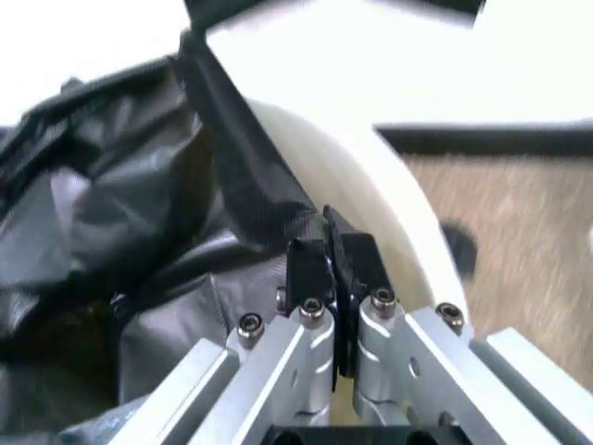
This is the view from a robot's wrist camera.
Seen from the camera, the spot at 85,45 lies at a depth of 18 inches.
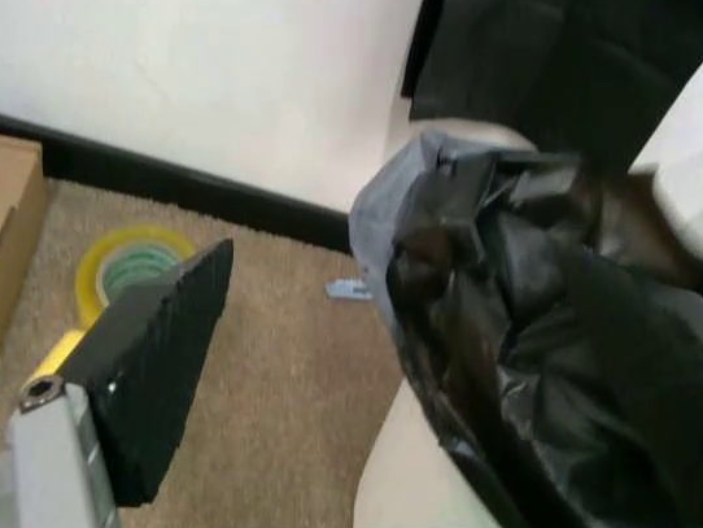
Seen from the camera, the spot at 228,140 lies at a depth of 20 inches.
